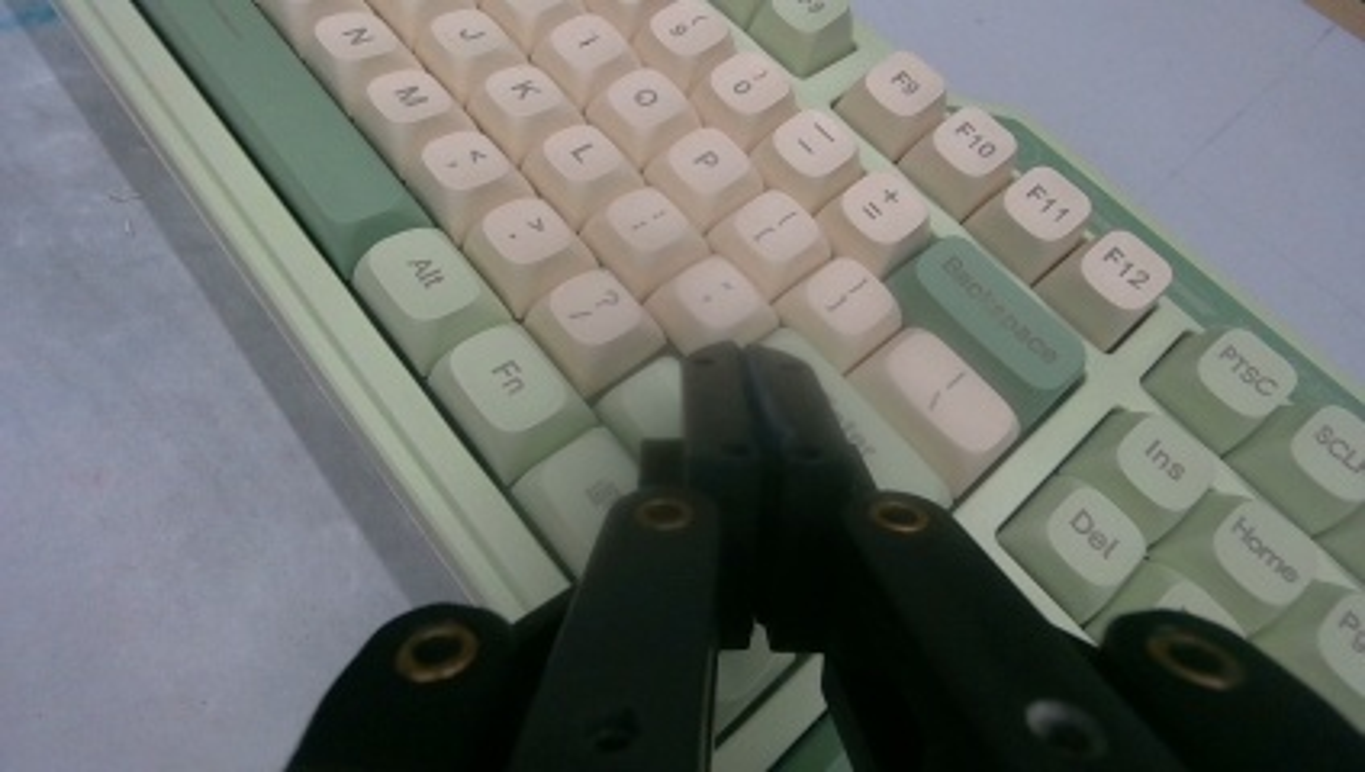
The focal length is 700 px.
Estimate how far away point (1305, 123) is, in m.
0.24
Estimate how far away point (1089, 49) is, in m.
0.24
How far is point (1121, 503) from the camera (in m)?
0.11
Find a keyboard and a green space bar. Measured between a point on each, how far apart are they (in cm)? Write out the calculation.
Keyboard: at (532, 191), depth ≈ 12.8 cm
Green space bar: at (352, 204), depth ≈ 11.7 cm
Difference in the image plane ≈ 2.9 cm
Depth difference = 12.8 - 11.7 = 1.1 cm
Distance = √(difference in the image plane² + depth difference²) = √(2.9² + 1.1²) = 3.1 cm
